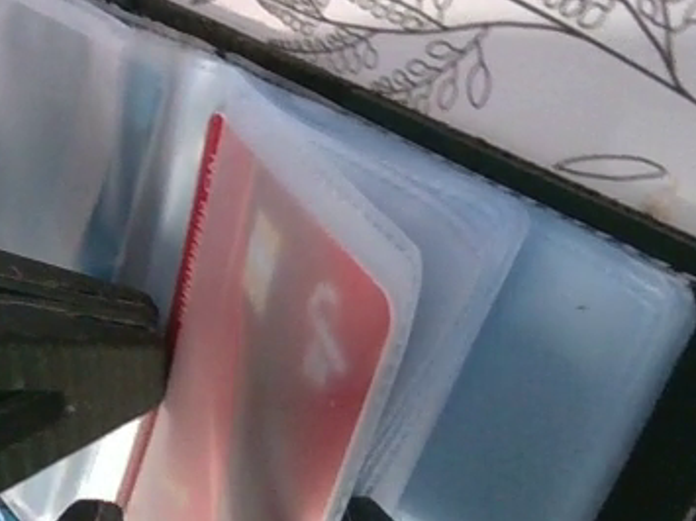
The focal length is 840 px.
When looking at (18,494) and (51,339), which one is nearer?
(51,339)

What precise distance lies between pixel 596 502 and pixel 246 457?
0.148ft

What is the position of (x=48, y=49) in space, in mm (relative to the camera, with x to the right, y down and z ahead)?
(-51, -36, 137)

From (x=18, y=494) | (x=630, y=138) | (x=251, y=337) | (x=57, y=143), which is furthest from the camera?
(x=18, y=494)

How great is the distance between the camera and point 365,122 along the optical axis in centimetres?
10.9

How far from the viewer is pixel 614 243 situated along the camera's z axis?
9.4 centimetres

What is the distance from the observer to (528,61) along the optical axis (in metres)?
0.096

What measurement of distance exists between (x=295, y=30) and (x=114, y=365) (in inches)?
2.10

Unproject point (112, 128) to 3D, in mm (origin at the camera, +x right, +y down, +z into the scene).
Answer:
(-38, -21, 130)

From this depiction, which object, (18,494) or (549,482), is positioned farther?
(18,494)

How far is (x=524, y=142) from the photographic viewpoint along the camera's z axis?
9.8 centimetres

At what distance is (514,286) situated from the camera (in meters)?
0.098

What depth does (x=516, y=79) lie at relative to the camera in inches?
3.83

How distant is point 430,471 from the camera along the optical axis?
0.107 meters

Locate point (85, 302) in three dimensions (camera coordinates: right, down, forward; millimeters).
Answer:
(-39, 6, 119)

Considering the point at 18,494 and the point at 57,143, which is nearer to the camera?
the point at 57,143

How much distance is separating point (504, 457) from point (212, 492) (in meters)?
0.044

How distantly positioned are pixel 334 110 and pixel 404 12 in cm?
1.5

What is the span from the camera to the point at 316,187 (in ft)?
0.346

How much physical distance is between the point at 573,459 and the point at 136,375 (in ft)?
0.200

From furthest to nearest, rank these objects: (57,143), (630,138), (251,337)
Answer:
(57,143) > (251,337) > (630,138)

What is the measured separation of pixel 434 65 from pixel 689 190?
0.103ft

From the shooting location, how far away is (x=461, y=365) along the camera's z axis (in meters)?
0.102
